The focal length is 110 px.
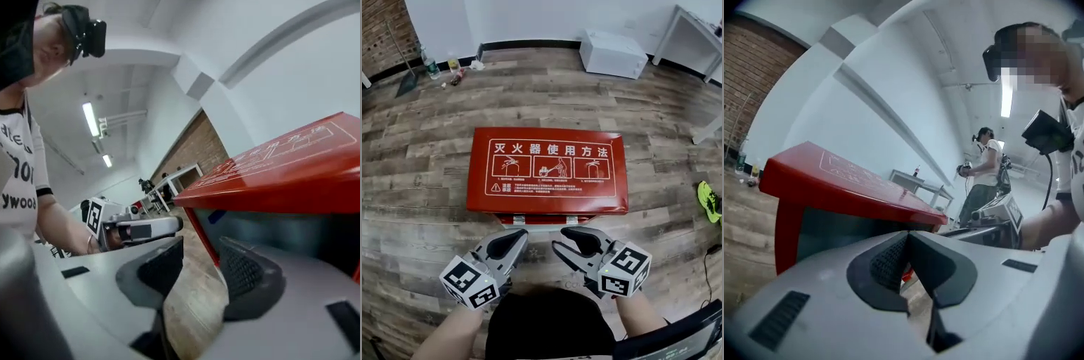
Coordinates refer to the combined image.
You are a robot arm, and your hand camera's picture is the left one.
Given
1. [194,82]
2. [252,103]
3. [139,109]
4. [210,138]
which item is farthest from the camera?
[139,109]

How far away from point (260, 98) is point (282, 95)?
255 mm

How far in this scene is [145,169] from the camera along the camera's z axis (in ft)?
17.56

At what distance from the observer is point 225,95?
3.512 feet

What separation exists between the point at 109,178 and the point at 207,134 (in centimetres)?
566.1

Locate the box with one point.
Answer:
(311, 159)

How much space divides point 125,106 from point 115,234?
3.77 metres

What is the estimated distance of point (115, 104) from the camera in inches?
103.81

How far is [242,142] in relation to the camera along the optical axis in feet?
3.83

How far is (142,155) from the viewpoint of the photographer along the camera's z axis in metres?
4.79

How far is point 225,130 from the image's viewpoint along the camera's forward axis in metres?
1.28

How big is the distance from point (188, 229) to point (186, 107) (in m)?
1.91

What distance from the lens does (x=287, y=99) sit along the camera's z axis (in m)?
0.67

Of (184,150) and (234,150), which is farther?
(184,150)

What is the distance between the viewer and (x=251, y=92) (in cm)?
94.4

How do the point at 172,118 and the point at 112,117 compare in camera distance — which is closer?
the point at 172,118

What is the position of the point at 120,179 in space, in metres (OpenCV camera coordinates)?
(-3.180, -0.051, 5.741)

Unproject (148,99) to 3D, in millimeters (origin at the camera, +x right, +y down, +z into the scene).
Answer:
(-904, -2112, 2613)
